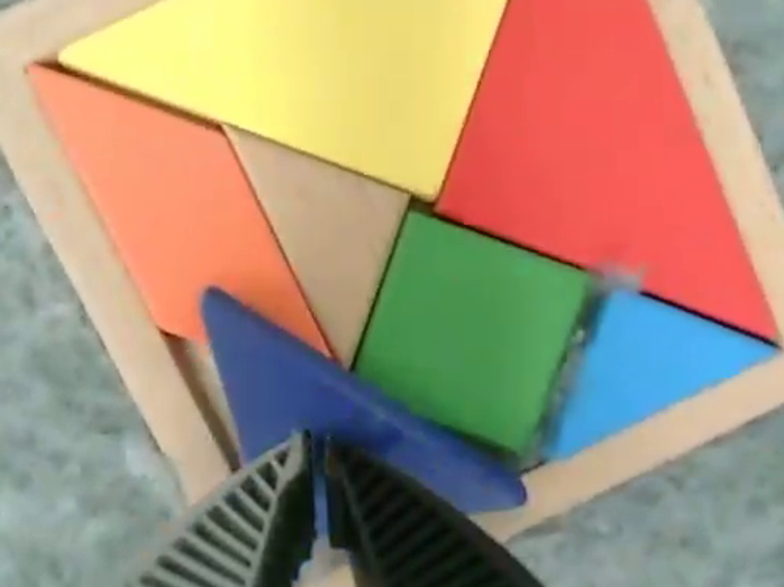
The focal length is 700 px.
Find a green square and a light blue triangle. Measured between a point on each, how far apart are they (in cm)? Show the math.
Green square: pixel (467, 328), depth ≈ 12.6 cm
Light blue triangle: pixel (662, 359), depth ≈ 12.8 cm
Offset across the image ≈ 3.6 cm
Depth offset = 12.8 − 12.6 = 0.2 cm
Straight-line distance = √(offset across the image² + depth offset²) = √(3.6² + 0.2²) = 3.6 cm
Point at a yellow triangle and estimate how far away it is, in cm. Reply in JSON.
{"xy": [310, 72], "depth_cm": 12.1}
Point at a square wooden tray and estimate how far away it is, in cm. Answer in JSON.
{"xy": [702, 411], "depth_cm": 13.1}
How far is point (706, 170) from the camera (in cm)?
12.6
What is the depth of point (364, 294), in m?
0.125
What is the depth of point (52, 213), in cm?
12.2
